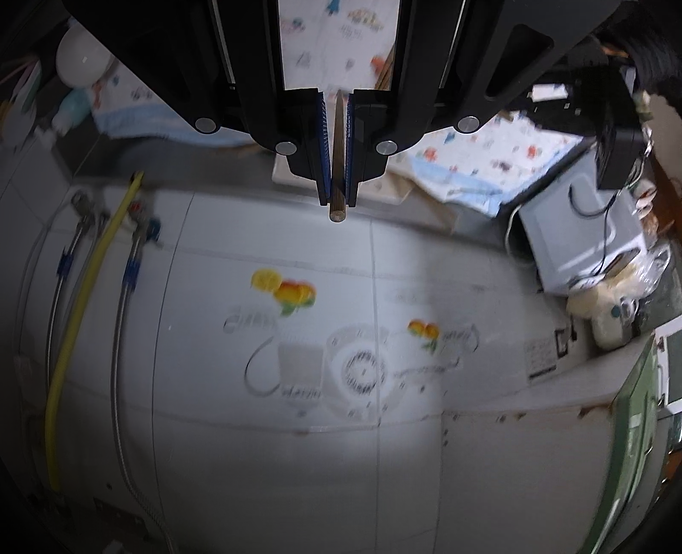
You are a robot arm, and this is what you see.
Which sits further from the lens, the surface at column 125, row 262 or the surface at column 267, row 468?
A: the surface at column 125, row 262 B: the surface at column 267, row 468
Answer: A
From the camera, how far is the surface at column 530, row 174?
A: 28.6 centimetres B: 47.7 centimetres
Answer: B
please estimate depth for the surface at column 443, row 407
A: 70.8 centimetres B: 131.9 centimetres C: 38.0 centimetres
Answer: C
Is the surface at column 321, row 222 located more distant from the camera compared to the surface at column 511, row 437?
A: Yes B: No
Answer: A
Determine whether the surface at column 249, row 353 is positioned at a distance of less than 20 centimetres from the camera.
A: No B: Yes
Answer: A
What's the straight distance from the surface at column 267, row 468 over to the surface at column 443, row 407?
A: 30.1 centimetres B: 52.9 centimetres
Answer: A
